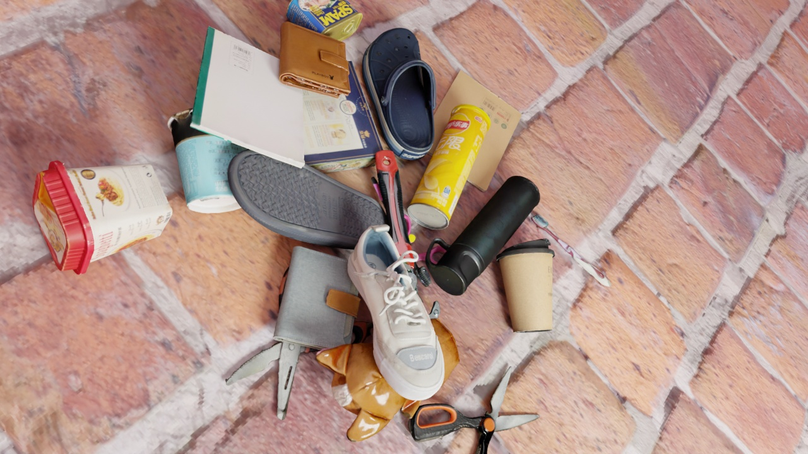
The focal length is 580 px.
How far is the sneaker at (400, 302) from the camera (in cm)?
72.2
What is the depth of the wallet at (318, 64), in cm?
87.9
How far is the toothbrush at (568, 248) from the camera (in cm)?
102.7
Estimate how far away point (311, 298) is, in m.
0.767
